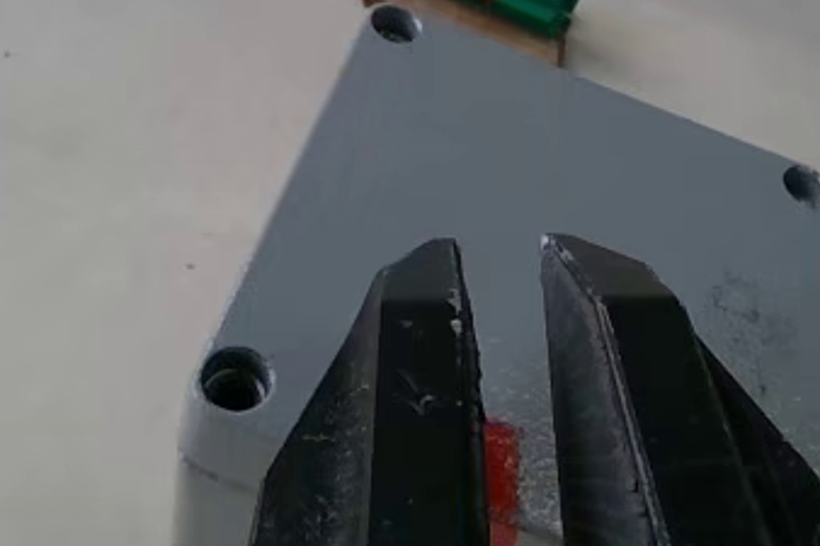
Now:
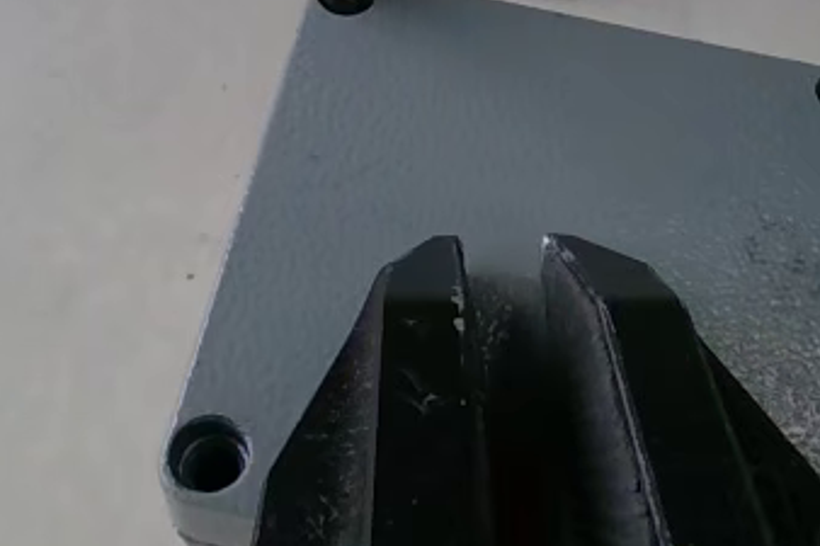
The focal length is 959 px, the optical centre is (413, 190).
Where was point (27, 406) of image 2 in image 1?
[21, 355]
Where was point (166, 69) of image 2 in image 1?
[194, 80]
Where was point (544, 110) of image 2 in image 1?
[548, 151]
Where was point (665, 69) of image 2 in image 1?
[654, 136]
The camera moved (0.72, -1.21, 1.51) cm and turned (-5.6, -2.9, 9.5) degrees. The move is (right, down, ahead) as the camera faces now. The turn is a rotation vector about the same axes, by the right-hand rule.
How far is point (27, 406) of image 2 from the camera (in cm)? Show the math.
Match in image 1: (21, 355)
Lens distortion: small
With the camera's turn undone = (21, 355) rotated by (5.6, 2.9, -9.5) degrees = (105, 314)
Parallax in y = 314 - 406 = -92 px
Pixels from centre = 314 - 190 = 124 px
Depth = (focal length * move down - pixels from centre * move ahead) / parallax = (959 * (-1.21) - 124 * 1.51) / (-92) = (-1160.39 - 187.24) / (-92) = -1347.63 / (-92) = 14.6 cm
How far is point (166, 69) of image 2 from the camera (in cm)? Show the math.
Match in image 1: (194, 80)
Lens distortion: small
With the camera's turn undone = (194, 80) rotated by (5.6, 2.9, -9.5) degrees = (219, 20)
Parallax in x = 219 - 166 = 53 px
Pixels from centre = 219 - 413 = -194 px
Depth = (focal length * move right - pixels from centre * move ahead) / parallax = (959 * 0.72 - (-194) * 1.51) / 53 = (690.48 - (-292.94)) / 53 = 983.42 / 53 = 18.6 cm
